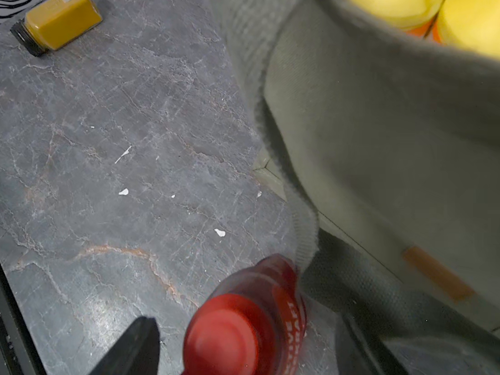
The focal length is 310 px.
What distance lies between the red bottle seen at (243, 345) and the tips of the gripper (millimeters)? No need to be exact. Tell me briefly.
8 mm.
